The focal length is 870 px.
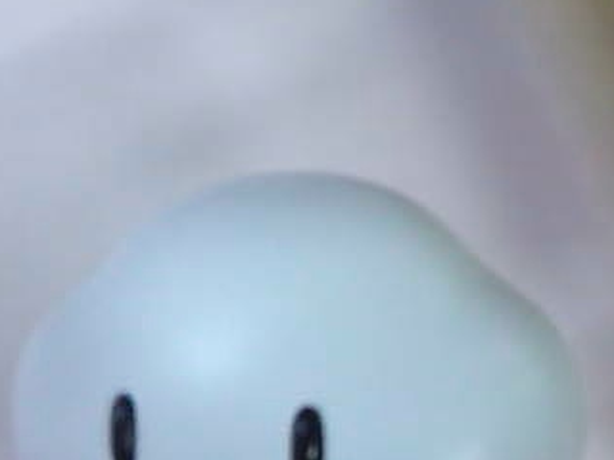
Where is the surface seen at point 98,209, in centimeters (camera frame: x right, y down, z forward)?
(-4.4, -0.4, 19.4)

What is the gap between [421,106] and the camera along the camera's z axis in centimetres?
19.2

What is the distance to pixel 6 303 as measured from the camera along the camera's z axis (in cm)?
19.4

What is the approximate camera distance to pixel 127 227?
0.193m

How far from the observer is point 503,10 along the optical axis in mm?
192

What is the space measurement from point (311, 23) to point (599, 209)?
77mm

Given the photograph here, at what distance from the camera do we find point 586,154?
0.189 m

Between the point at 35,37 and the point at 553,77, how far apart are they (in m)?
0.115

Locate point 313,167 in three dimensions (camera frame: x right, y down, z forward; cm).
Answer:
(0.1, -1.4, 19.2)

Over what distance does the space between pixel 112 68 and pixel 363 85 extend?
5.5cm

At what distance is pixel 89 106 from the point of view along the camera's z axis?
195mm

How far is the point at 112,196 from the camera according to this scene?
7.63 inches

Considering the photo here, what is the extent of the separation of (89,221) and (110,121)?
22 millimetres

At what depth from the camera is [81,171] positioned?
0.638 feet

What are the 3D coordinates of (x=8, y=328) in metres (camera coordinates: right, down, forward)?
(-0.062, 0.021, 0.193)

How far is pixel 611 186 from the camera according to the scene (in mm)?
189

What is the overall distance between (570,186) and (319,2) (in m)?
0.070

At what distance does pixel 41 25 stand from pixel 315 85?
0.201 feet
